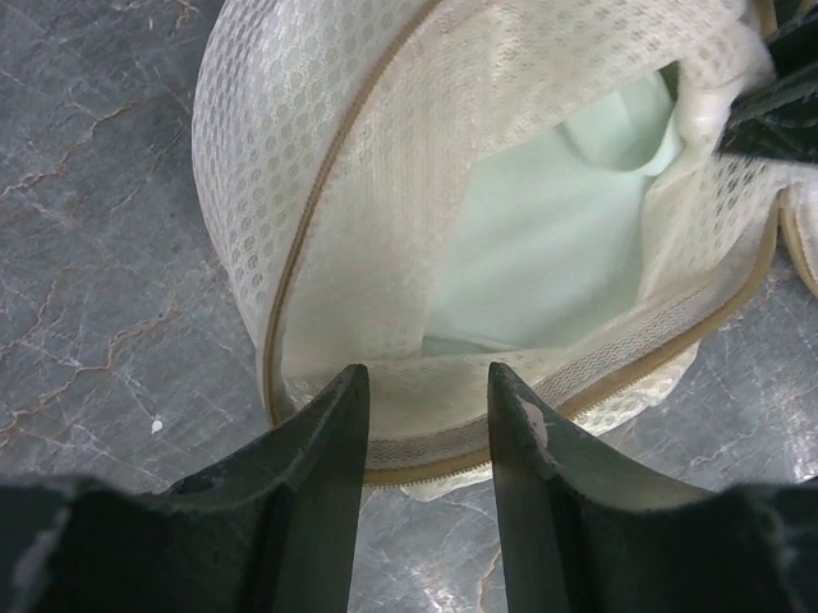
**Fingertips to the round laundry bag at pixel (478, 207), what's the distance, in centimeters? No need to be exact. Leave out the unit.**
5

